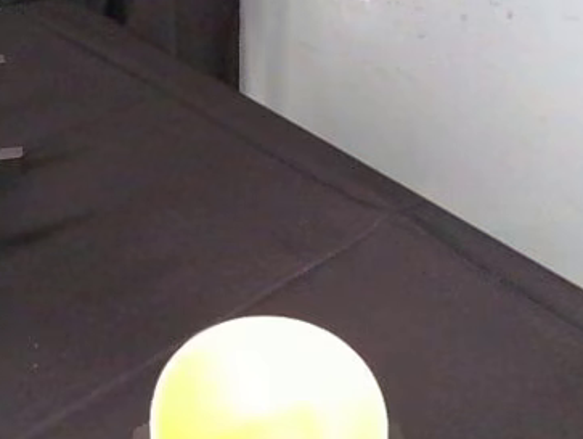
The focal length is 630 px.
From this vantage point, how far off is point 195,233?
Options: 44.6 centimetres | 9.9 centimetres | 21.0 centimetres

44.6 centimetres

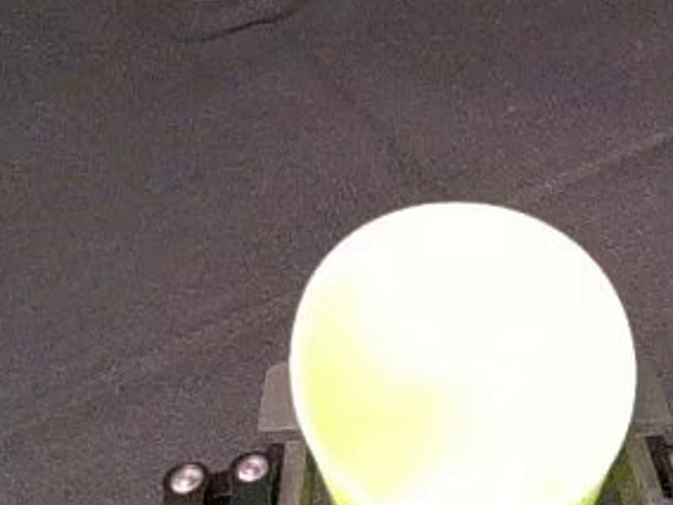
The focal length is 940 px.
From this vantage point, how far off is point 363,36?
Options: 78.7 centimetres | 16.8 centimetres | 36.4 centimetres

36.4 centimetres

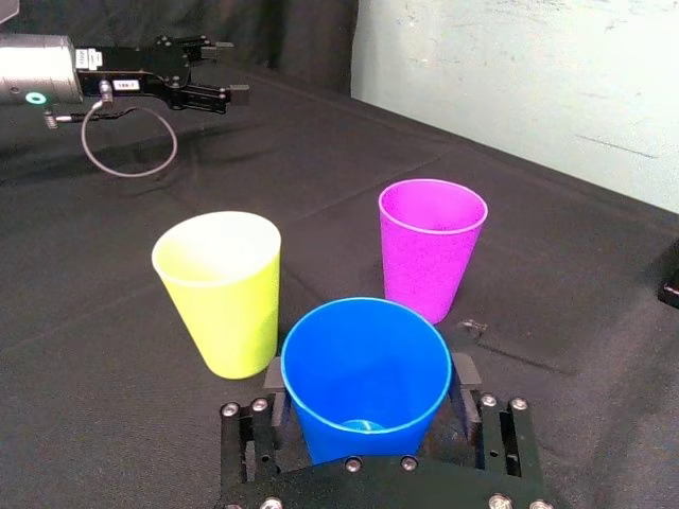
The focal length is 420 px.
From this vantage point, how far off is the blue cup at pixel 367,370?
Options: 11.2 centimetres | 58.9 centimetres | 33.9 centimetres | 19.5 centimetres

19.5 centimetres

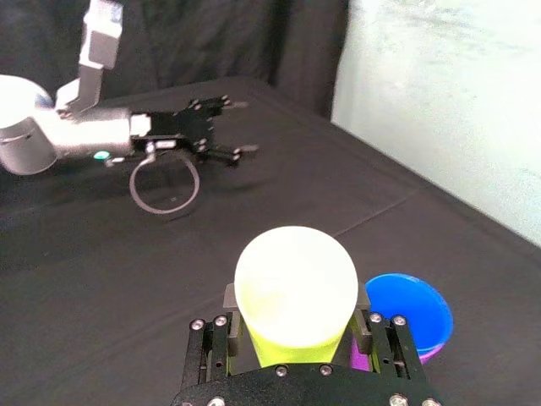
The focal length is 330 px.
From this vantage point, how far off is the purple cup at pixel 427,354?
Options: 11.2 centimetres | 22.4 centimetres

22.4 centimetres

